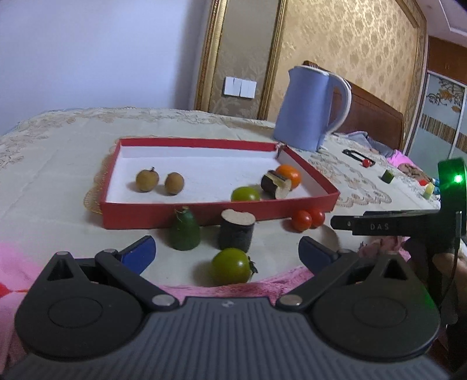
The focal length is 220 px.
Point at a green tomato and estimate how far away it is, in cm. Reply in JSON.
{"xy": [245, 193], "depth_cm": 24.8}
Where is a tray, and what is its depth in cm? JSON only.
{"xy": [213, 168], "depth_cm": 35.6}
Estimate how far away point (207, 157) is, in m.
0.386
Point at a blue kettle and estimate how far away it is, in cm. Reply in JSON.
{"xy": [302, 124], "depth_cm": 54.0}
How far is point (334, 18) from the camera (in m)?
0.998
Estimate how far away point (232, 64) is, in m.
0.911
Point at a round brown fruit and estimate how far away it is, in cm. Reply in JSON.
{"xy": [174, 184], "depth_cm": 25.8}
